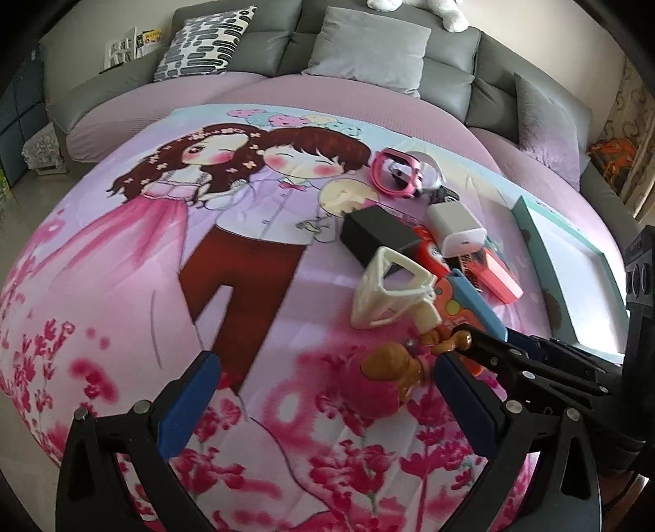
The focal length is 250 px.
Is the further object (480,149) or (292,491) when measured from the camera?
(480,149)

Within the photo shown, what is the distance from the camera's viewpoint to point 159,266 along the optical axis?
0.517 ft

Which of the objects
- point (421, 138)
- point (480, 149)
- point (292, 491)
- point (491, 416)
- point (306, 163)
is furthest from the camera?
point (480, 149)

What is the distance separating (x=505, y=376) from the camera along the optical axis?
99 millimetres

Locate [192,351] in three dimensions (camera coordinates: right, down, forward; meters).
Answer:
(-0.080, 0.041, 0.131)

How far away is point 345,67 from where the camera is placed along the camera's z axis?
60.1cm

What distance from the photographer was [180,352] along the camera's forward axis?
12.9cm

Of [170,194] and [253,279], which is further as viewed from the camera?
[170,194]

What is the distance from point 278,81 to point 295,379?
765 mm

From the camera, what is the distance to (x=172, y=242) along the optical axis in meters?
0.172

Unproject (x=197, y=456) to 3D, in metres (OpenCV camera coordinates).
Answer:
(-0.068, 0.092, 0.096)

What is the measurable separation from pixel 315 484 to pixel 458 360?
9.4 cm

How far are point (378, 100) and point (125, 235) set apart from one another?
633 millimetres

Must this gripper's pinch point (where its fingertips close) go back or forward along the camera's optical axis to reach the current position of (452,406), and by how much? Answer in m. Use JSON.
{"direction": "back", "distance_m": 0.045}

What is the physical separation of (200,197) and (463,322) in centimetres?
24.0

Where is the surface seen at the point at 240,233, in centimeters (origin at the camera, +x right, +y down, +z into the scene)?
(-6.8, -3.8, 18.8)

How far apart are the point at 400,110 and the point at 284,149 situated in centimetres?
41.4

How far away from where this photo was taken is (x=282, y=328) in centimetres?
15.2

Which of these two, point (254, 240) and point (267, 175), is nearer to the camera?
point (254, 240)

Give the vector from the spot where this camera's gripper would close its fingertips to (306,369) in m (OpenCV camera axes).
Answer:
(-0.011, 0.016, 0.009)

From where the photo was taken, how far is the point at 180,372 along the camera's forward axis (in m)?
0.122

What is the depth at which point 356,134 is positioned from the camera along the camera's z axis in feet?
1.073

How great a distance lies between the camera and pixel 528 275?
0.221 meters

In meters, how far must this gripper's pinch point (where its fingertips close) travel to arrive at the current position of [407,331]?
0.065

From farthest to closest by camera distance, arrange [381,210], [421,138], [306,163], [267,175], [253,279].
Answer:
1. [421,138]
2. [306,163]
3. [267,175]
4. [381,210]
5. [253,279]

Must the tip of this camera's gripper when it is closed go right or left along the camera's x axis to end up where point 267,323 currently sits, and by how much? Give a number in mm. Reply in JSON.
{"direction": "left", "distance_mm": 36}

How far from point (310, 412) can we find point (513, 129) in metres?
1.160
